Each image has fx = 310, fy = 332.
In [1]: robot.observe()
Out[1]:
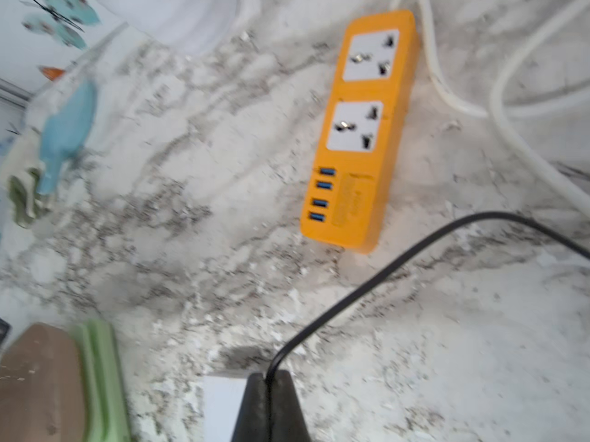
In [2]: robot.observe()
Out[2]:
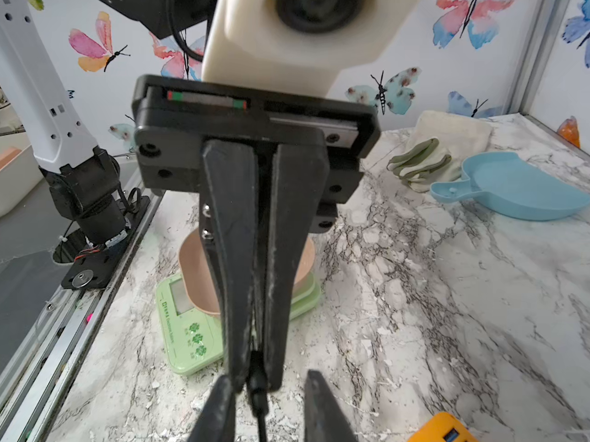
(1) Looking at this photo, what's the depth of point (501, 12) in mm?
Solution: about 594 millimeters
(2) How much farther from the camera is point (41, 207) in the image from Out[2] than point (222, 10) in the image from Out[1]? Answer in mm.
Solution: 260 millimeters
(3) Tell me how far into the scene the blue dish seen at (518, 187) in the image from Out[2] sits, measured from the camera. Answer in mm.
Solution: about 471 millimeters
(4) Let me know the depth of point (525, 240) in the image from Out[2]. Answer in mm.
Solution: about 411 millimeters
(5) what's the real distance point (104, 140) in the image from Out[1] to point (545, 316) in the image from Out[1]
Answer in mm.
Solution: about 507 millimeters
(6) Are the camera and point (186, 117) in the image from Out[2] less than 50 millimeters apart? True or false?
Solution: false
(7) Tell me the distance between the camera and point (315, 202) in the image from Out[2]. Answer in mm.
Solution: about 102 millimeters
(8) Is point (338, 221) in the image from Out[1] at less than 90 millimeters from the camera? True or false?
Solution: false
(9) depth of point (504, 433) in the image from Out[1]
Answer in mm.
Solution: about 179 millimeters
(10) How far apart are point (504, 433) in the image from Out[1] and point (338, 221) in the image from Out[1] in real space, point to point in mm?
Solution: about 137 millimeters
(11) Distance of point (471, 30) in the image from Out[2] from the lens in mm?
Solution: about 610 millimeters
